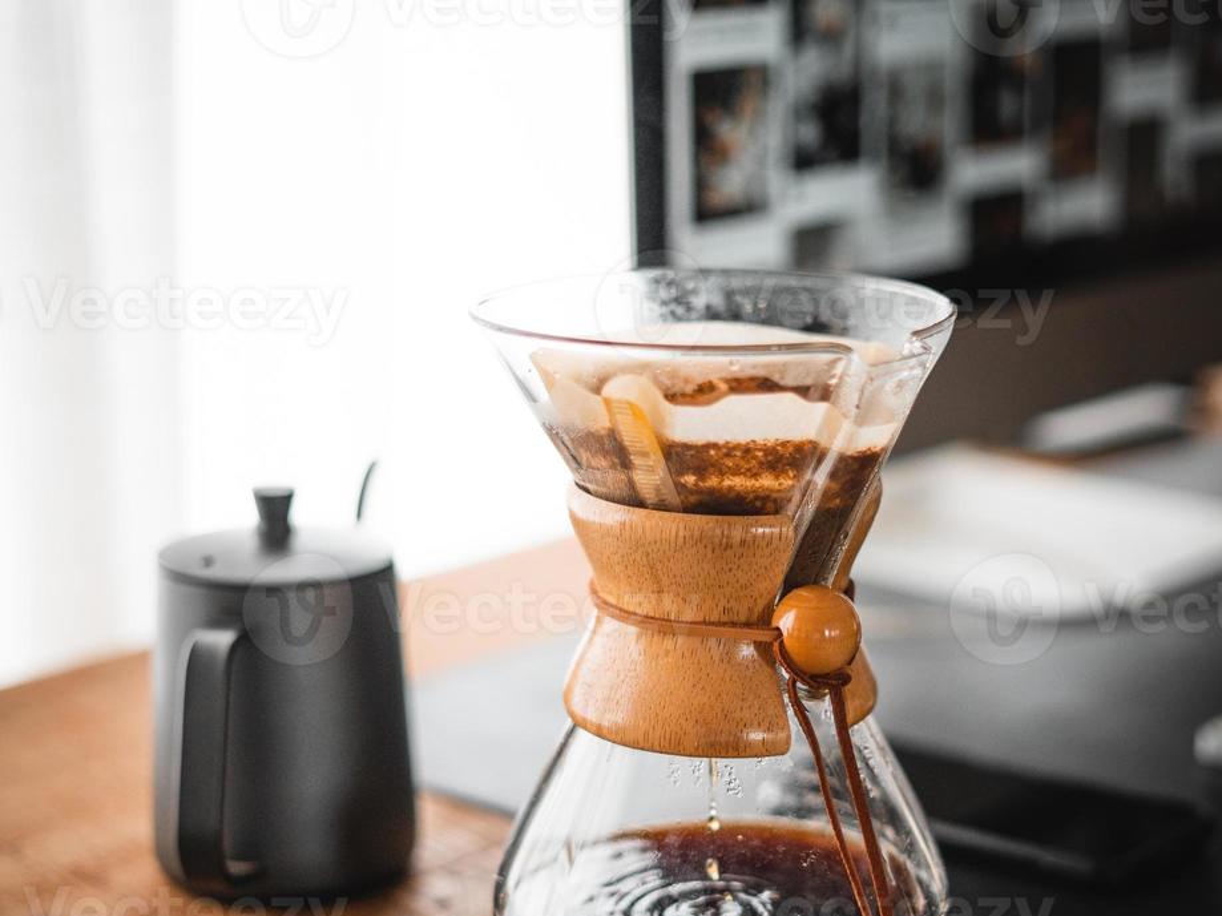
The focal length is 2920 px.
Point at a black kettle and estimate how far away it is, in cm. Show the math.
Position in the image: (278, 711)
Edges: (270, 489), (286, 895)
Size in the image = sqrt((286 - 270)^2 + (895 - 489)^2) = 406 px
True size ≈ 12.6 cm
Distance from the camera = focal length * true size / size in the image = 2920 * 12.6 / 406 = 90.6 cm
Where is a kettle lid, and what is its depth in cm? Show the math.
Position in the image: (274, 552)
Edges: (160, 553), (388, 549)
Size in the image = sqrt((388 - 160)^2 + (553 - 549)^2) = 228 px
True size ≈ 7.2 cm
Distance from the camera = focal length * true size / size in the image = 2920 * 7.2 / 228 = 92.2 cm
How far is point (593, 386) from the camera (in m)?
0.772
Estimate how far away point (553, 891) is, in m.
0.823
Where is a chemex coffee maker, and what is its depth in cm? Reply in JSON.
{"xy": [721, 669], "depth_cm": 78.9}
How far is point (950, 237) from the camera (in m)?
1.188
